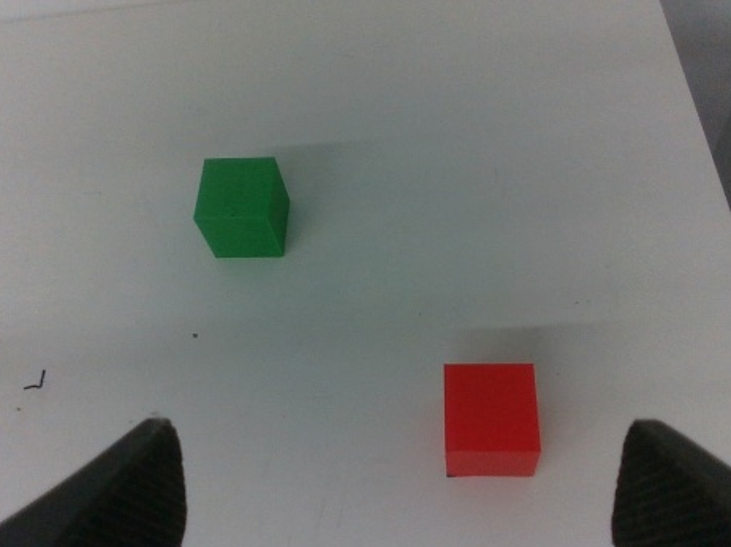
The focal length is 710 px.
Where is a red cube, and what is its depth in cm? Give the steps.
Location: (492, 418)
Opposite edges: (492, 364), (492, 476)
Apparent size = 476 - 364 = 112 px
Actual size ≈ 6.3 cm
Distance from the camera = focal length * actual size / apparent size = 710 * 6.3 / 112 = 39.9 cm
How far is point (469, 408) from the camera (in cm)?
37.7
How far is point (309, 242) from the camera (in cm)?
49.9
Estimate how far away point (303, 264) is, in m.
0.49
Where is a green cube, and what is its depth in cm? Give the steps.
Location: (241, 207)
Opposite edges: (239, 159), (242, 257)
Apparent size = sqrt((242 - 239)^2 + (257 - 159)^2) = 98 px
Actual size ≈ 6.7 cm
Distance from the camera = focal length * actual size / apparent size = 710 * 6.7 / 98 = 48.5 cm
